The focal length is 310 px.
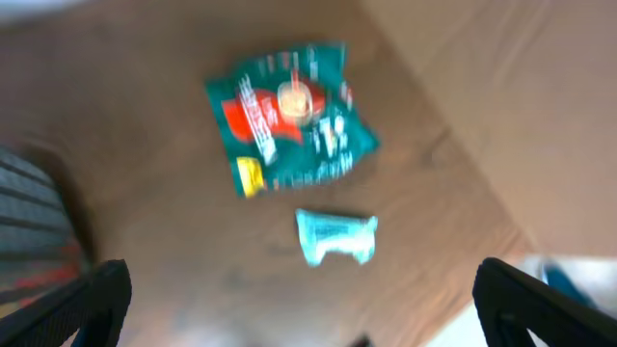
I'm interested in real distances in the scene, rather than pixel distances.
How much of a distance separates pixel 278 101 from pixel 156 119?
20.3 cm

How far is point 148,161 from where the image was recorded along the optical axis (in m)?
0.478

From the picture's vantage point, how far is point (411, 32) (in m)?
0.555

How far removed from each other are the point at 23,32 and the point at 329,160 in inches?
20.46

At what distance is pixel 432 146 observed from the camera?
0.570 metres

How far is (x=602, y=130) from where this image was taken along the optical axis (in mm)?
382

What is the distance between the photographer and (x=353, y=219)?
51.5 centimetres

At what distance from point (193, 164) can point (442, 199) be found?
427 millimetres

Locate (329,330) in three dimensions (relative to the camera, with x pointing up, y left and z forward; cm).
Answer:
(-23.9, -3.6, 47.2)

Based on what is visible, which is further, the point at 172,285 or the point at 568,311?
the point at 172,285

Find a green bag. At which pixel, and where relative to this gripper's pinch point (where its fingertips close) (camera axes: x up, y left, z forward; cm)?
(289, 116), offset (11.5, 2.3, 35.3)

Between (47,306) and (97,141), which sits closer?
(47,306)

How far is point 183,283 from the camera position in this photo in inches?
17.72

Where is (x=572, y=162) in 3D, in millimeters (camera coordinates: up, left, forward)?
(14, -372, 432)

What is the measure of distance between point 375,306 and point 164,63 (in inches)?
20.62

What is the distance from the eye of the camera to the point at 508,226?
1.844ft

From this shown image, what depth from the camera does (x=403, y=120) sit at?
57.1 centimetres

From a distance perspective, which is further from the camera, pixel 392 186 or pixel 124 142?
pixel 392 186
